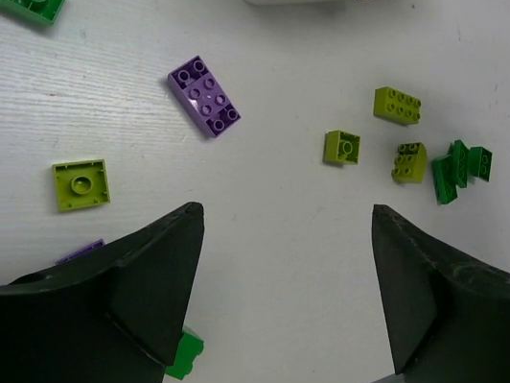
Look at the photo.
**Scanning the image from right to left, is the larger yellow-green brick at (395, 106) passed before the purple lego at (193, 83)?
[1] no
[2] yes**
2

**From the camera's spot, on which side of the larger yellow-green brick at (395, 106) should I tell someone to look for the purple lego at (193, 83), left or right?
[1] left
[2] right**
1

